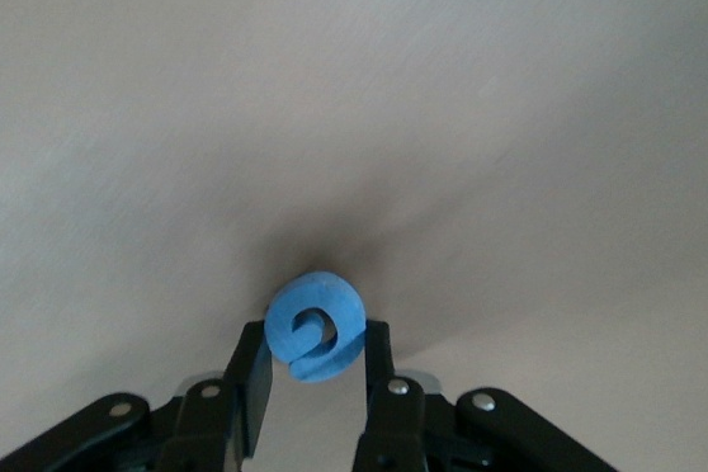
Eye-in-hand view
**Let's figure out how wide the blue letter at pixel (x=316, y=326) is. Use cm. Round it.**
3

